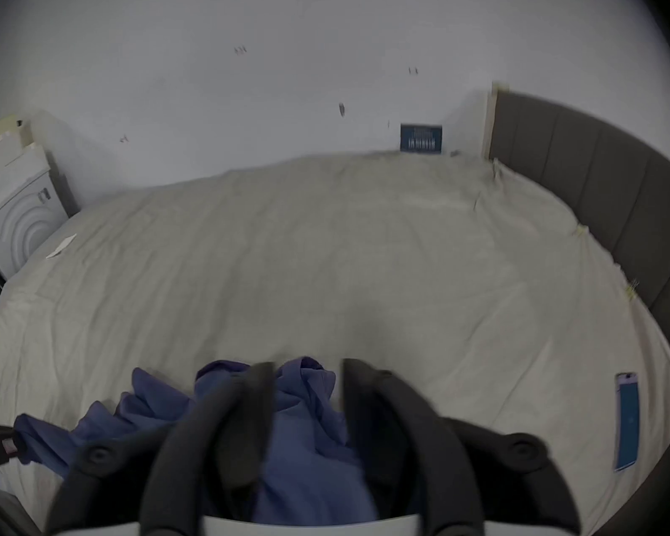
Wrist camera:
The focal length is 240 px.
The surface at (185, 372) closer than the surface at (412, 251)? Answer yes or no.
yes

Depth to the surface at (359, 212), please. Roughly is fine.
475 mm

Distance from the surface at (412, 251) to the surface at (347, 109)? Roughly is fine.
651 mm

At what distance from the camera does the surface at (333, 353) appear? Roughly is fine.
258 mm

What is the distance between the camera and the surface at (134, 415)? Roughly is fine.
169 mm

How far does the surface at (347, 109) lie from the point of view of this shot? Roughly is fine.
735 mm

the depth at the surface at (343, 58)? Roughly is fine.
610 mm

